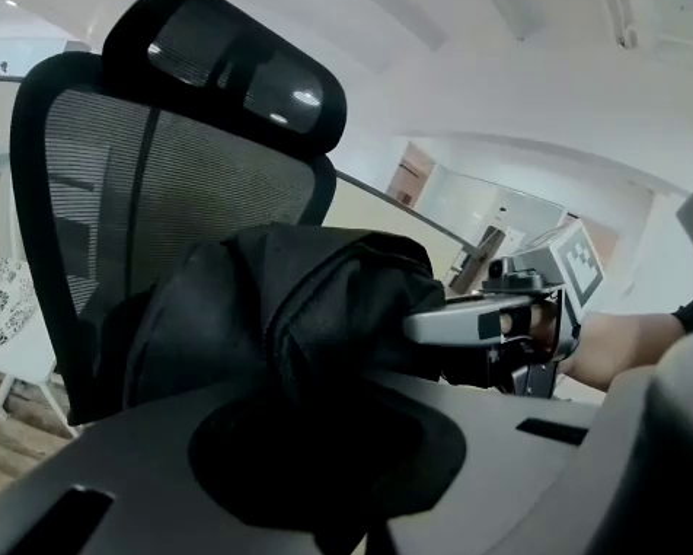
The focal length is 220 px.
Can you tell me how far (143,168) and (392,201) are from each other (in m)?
0.991

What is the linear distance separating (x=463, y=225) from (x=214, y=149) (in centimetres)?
439.9

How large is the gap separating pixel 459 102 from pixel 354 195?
263.4 cm

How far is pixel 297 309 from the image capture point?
0.083 meters

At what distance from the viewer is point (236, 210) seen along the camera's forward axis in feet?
1.065

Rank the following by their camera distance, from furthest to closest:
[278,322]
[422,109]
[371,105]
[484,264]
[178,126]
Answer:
[371,105] > [422,109] > [484,264] > [178,126] > [278,322]

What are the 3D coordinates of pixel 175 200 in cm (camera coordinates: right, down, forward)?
(-23.6, -10.5, 23.8)

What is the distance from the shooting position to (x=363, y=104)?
3447 mm

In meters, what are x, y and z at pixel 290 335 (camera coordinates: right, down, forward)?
(-0.021, 0.023, 0.082)

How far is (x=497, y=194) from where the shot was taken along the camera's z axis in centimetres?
341.3

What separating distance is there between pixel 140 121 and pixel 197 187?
119 millimetres

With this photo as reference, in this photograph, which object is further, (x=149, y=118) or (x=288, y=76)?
(x=288, y=76)

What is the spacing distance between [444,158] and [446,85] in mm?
1514

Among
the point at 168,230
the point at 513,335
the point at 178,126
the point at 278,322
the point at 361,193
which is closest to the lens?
the point at 278,322

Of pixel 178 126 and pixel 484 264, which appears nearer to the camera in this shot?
pixel 178 126

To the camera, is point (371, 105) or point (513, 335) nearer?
point (513, 335)

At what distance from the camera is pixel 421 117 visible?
264.3cm

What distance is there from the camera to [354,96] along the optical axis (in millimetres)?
3612

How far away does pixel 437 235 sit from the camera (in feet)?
4.145

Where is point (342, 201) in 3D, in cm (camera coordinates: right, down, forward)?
(-1.1, -31.9, 89.1)

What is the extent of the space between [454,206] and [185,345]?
472.0cm

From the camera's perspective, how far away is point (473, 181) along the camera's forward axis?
12.259 feet

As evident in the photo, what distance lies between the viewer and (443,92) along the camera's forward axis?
2.320 meters
